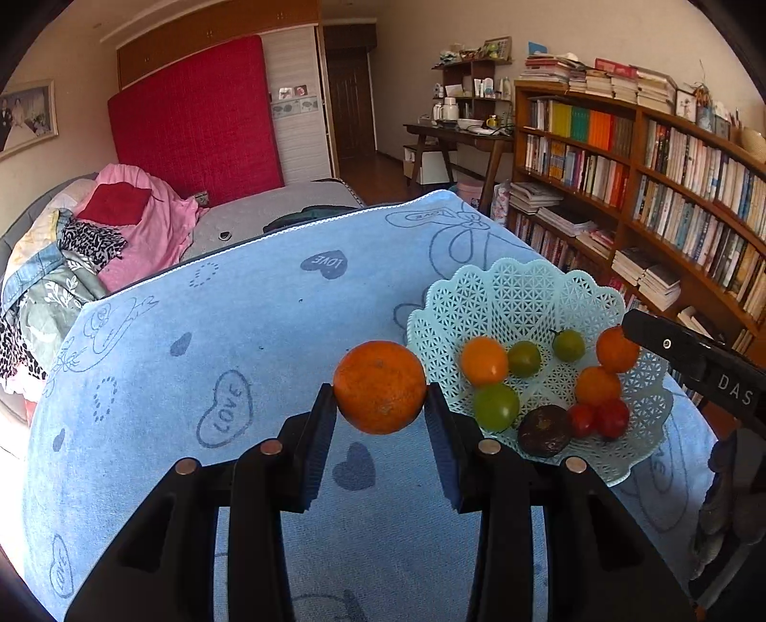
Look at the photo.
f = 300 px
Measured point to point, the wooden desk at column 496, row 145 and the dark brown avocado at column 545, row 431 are 172.5 cm apart.
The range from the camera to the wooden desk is 140.0 cm.
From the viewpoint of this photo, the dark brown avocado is 16.0 cm away.
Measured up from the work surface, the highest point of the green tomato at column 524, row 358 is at 3.1 cm.
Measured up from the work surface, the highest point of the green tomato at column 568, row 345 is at 3.3 cm.
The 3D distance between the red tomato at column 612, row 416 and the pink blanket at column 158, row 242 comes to 170.1 cm.
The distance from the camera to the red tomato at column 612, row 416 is 14.5 cm.
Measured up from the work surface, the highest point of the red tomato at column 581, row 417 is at 3.3 cm.
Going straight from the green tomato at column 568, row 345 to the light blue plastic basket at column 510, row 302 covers 7.1 cm.
